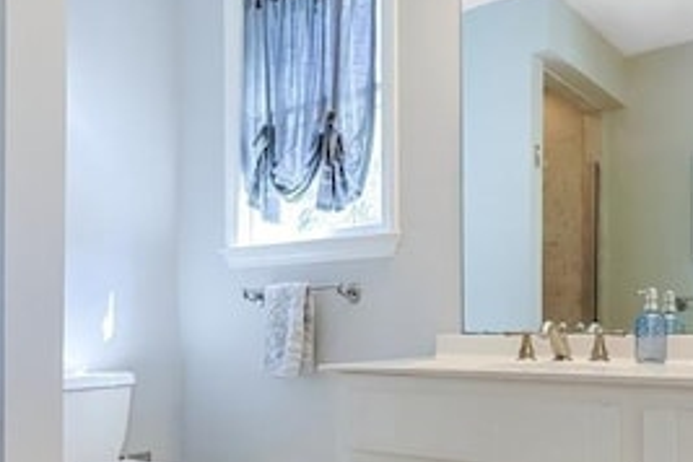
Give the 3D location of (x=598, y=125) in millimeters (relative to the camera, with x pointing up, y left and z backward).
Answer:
(275, -682, -2034)

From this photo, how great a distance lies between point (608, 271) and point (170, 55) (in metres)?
2.07

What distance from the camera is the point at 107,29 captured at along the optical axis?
3040mm

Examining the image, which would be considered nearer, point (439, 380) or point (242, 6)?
point (439, 380)

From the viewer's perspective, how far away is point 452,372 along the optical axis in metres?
1.64

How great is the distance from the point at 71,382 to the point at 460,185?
1.43 m

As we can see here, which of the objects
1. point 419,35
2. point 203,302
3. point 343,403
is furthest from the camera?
point 203,302

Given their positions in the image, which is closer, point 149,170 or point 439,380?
point 439,380

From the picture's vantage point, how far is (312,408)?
2.65 metres

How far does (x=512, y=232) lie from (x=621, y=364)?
1.71 feet

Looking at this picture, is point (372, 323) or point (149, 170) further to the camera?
point (149, 170)

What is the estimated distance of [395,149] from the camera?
2426mm

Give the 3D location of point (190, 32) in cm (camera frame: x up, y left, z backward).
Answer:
(80, 63, -326)

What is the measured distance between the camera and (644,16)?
6.45ft

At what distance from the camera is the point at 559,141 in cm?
211

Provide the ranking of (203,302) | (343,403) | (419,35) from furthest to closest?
(203,302) → (419,35) → (343,403)

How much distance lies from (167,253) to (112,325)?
0.39 meters

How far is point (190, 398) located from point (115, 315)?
0.45m

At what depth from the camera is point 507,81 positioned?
221cm

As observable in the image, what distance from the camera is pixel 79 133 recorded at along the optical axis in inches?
114

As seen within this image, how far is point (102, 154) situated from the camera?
296 centimetres

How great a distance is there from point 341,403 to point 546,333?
0.61 m

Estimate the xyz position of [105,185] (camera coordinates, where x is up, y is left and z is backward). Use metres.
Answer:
(0.16, 0.90, -2.95)
